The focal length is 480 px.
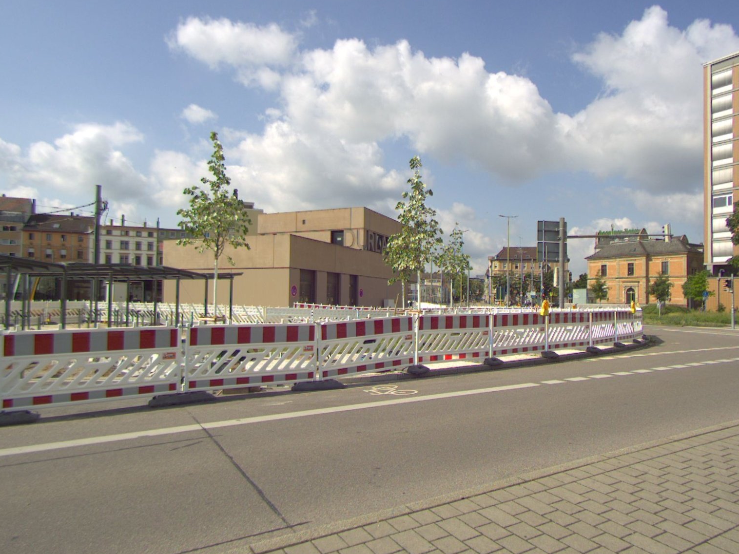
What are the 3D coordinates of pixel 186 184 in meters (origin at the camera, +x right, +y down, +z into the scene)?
(-5.09, -2.47, 13.33)

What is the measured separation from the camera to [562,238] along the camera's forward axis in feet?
94.3

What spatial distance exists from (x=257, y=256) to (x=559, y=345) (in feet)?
56.4

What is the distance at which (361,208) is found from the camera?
33.6 meters

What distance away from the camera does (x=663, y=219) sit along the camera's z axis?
101 ft

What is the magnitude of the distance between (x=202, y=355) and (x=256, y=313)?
12446 mm

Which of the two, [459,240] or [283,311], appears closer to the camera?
[283,311]

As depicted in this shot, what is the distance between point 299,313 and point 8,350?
16271 millimetres

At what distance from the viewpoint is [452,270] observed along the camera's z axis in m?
28.5

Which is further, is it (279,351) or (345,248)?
(345,248)

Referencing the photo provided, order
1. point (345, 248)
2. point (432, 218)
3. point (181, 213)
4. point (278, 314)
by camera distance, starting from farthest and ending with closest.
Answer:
point (345, 248) → point (278, 314) → point (432, 218) → point (181, 213)

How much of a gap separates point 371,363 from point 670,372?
563cm

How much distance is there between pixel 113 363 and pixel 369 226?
26080mm

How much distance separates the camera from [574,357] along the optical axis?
11.6 meters

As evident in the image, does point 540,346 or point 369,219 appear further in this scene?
point 369,219

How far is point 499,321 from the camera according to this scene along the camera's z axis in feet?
35.6

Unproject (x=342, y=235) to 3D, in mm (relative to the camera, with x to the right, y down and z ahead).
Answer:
(-1936, -2867, 34188)

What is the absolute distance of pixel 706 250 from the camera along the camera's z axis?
75324 mm

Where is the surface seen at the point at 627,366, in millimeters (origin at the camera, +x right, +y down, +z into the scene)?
(5383, 1789, 10060)

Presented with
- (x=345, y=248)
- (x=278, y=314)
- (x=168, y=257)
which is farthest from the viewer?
(x=345, y=248)

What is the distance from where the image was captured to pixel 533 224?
2853 centimetres

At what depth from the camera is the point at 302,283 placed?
89.1 feet

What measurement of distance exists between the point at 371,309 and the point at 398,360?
45.2ft
